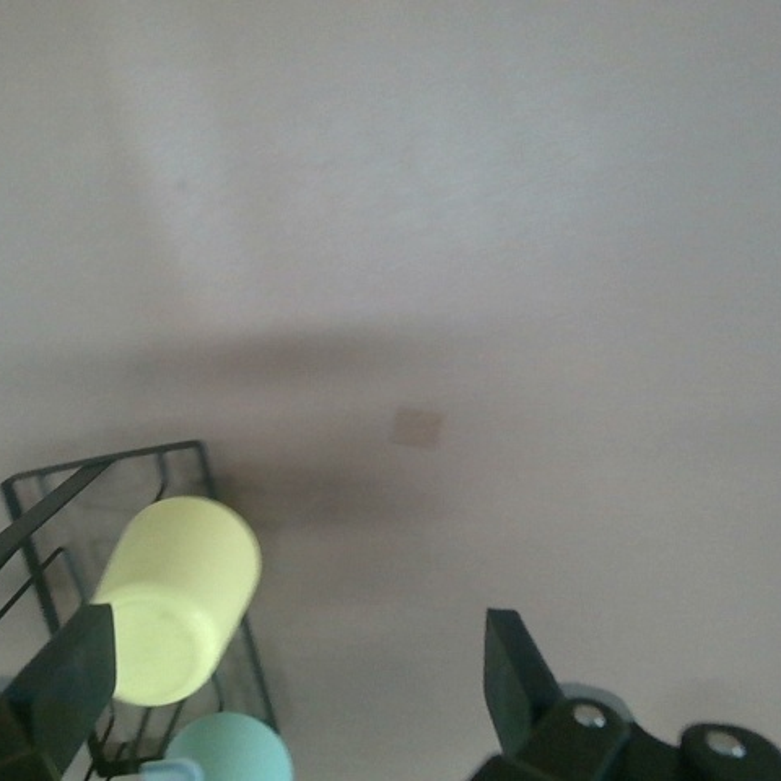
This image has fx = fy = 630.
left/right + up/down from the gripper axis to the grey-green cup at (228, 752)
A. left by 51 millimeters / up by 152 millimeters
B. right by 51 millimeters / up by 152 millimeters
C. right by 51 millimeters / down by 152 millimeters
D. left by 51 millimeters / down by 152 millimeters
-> D
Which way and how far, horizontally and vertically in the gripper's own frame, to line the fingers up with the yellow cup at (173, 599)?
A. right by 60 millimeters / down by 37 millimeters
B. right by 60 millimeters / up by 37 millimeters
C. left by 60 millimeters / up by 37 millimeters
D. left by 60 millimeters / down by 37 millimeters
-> D
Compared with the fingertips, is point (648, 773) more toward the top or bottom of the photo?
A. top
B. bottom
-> B
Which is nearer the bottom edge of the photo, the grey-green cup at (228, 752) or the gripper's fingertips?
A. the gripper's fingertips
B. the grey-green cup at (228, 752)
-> B
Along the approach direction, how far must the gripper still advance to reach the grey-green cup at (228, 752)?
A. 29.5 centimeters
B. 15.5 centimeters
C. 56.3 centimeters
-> B
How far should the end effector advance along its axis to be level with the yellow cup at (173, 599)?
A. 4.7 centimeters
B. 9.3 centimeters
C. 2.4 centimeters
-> B
